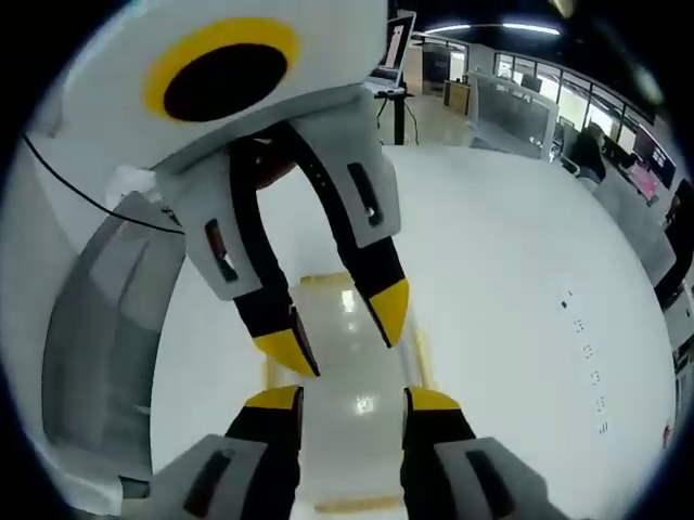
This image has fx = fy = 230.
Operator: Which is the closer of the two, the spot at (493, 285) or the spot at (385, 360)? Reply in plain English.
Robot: Looking at the spot at (493, 285) and the spot at (385, 360), what sits nearer the lens is the spot at (385, 360).
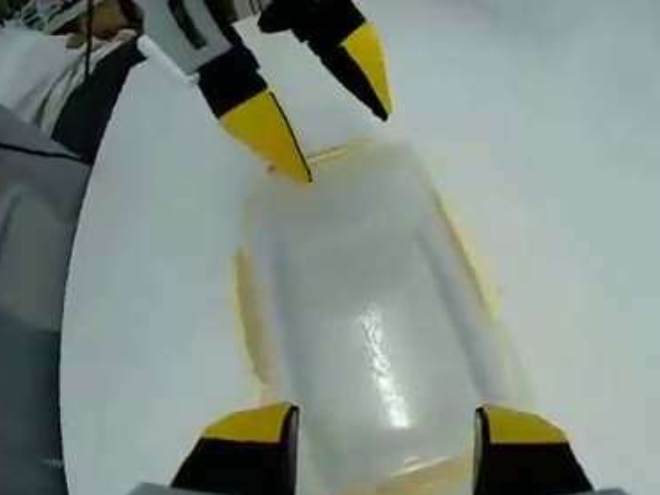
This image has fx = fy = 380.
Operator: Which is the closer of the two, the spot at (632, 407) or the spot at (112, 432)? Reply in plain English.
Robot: Looking at the spot at (632, 407) and the spot at (112, 432), what sits nearer the lens is the spot at (632, 407).
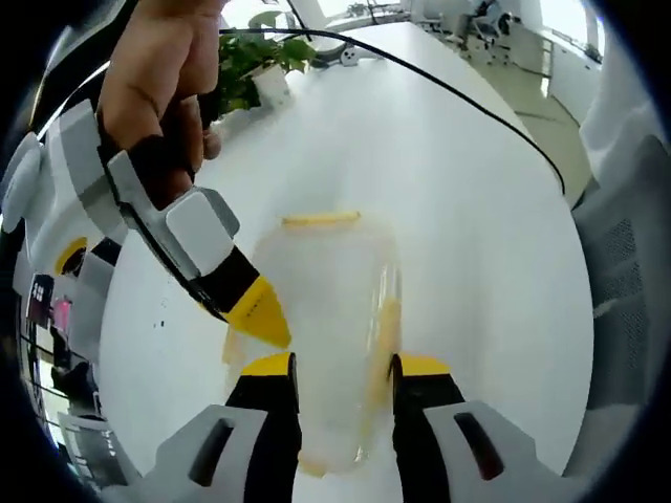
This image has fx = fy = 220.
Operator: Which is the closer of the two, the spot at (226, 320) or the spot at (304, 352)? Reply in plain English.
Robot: Looking at the spot at (226, 320) and the spot at (304, 352), what sits nearer the lens is the spot at (226, 320).
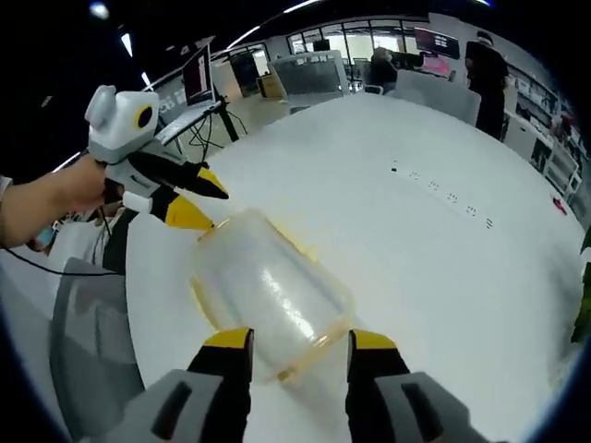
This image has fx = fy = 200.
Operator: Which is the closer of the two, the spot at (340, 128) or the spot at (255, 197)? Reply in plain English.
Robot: Looking at the spot at (340, 128) and the spot at (255, 197), what sits nearer the lens is the spot at (255, 197).
